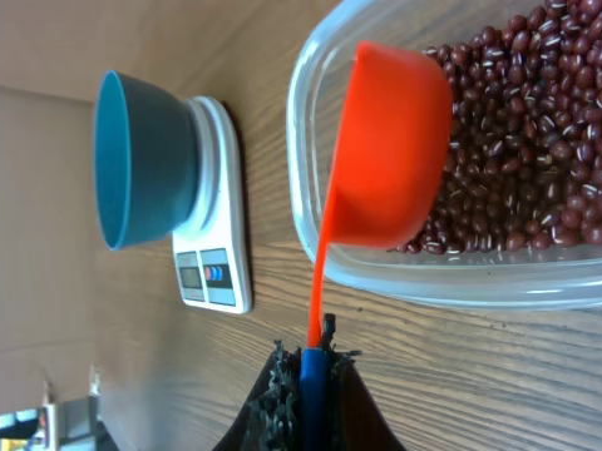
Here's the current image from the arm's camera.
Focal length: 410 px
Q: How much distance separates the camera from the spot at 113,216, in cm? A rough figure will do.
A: Approximately 45 cm
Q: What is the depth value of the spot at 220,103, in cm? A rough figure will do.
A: Approximately 40 cm
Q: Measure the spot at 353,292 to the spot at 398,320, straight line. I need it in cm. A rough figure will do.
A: Approximately 4 cm
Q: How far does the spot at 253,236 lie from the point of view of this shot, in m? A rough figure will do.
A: Approximately 0.38 m
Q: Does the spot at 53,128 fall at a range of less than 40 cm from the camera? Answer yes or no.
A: No
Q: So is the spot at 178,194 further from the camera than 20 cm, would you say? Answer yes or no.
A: Yes
